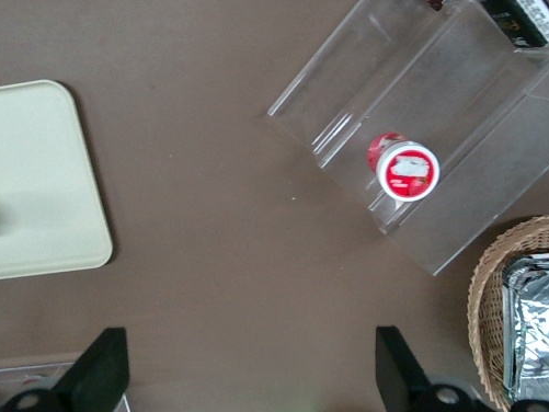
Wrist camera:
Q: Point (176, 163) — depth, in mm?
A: Its depth is about 570 mm.
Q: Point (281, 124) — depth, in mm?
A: Its depth is about 547 mm.
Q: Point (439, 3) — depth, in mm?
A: Its depth is about 455 mm.
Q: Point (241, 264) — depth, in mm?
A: Its depth is about 614 mm.
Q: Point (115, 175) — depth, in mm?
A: Its depth is about 579 mm.
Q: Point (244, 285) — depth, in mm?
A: Its depth is about 625 mm.
